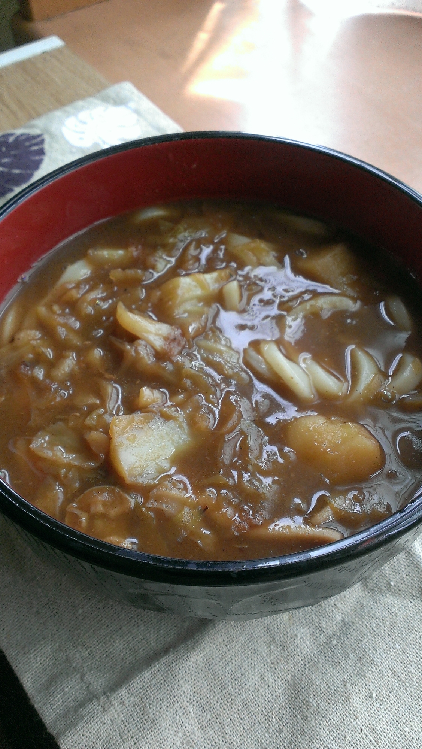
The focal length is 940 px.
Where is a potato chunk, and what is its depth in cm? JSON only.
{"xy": [336, 448], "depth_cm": 31.2}
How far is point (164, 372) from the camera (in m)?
0.339
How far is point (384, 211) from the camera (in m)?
0.364
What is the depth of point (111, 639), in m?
0.300
